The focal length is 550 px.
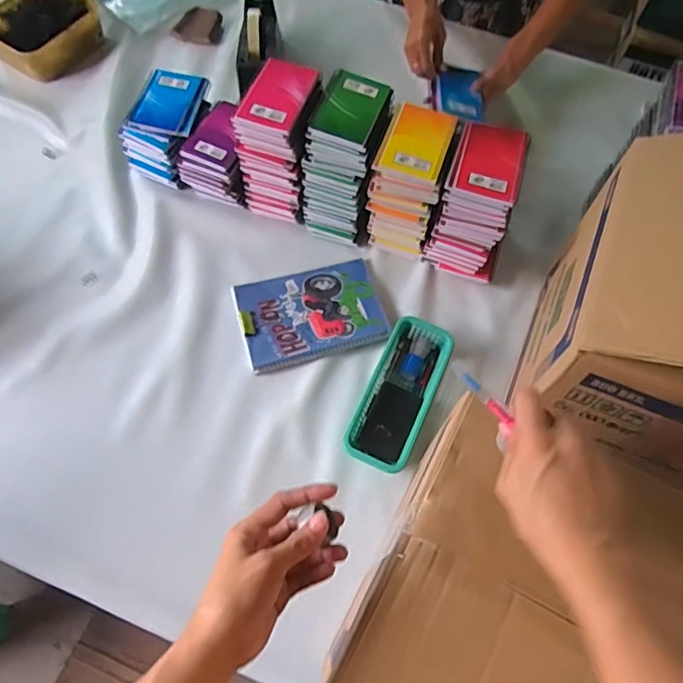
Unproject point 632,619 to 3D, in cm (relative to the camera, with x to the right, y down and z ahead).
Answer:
(16.7, 15.9, 31.5)

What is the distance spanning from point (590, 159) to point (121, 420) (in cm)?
104.8

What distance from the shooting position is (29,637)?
5.043ft

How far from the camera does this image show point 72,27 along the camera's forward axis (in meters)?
1.124

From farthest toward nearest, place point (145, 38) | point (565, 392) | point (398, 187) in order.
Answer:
point (145, 38) > point (398, 187) > point (565, 392)

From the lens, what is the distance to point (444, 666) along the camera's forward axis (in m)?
0.397

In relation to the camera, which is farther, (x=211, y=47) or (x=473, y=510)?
(x=211, y=47)

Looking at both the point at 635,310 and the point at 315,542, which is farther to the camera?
the point at 635,310

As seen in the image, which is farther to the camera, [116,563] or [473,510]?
[116,563]

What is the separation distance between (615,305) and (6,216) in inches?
38.18

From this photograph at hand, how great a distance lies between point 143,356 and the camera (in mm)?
843

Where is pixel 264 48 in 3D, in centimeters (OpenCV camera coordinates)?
(-15.0, -56.7, 106.5)

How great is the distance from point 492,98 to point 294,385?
2.259 ft

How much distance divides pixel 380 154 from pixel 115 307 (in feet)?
1.581

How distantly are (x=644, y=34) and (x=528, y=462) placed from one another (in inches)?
92.72

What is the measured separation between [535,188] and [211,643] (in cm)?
101.5

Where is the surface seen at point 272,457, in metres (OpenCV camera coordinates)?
(-0.098, 0.166, 0.787)

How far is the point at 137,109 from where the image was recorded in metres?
0.970

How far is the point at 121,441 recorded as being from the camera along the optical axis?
777mm

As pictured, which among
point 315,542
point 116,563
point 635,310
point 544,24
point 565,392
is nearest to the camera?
point 315,542

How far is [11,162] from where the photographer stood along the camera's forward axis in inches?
40.61

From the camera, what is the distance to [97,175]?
102.4 centimetres

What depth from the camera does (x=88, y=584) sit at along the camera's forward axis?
0.683 meters
